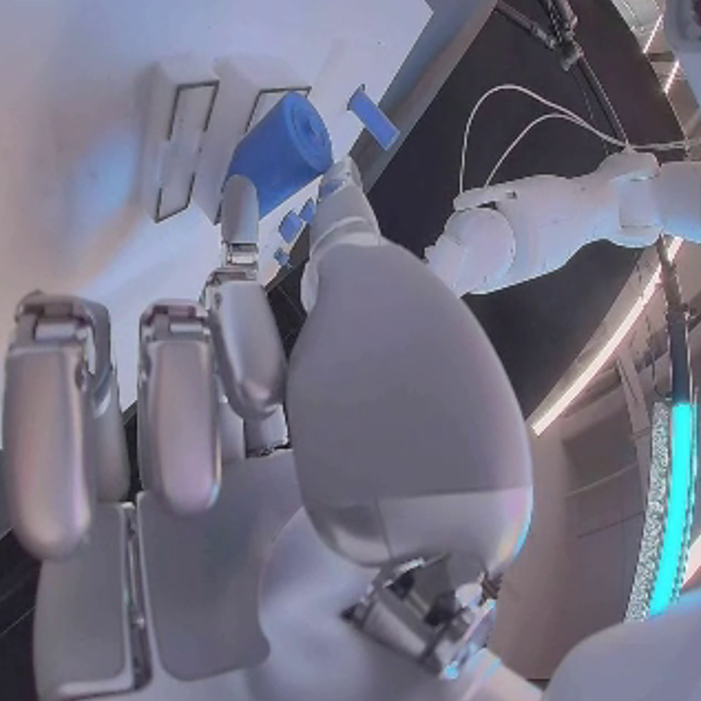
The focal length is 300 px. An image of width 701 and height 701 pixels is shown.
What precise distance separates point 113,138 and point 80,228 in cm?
3.5

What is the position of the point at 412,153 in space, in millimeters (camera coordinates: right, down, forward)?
(165, -376, 663)

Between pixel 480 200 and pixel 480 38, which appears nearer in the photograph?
pixel 480 200

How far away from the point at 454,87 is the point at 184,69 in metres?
0.70

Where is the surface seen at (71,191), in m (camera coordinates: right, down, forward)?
(-0.092, -0.039, 0.063)

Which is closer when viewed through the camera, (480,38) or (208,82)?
(208,82)

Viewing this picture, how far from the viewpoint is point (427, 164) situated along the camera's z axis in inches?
26.27

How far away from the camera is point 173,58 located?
0.06 meters

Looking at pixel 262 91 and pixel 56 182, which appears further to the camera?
pixel 262 91

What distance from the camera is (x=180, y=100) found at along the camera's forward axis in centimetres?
6.8

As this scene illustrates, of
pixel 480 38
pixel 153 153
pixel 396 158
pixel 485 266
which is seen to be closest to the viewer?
pixel 153 153

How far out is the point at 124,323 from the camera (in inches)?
6.29

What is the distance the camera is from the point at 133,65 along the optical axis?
53mm

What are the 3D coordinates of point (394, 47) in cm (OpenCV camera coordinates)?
(4.8, -20.3, 20.1)

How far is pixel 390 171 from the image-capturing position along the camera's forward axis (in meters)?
0.70

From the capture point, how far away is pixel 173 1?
48mm

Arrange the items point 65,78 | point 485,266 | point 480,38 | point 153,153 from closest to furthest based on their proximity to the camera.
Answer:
point 65,78 < point 153,153 < point 485,266 < point 480,38

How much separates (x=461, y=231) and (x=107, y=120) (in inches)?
14.28

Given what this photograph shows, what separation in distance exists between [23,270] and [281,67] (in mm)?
130

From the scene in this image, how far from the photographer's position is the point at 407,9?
169mm

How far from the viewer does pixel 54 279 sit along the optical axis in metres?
0.08

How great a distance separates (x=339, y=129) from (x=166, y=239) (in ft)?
0.55
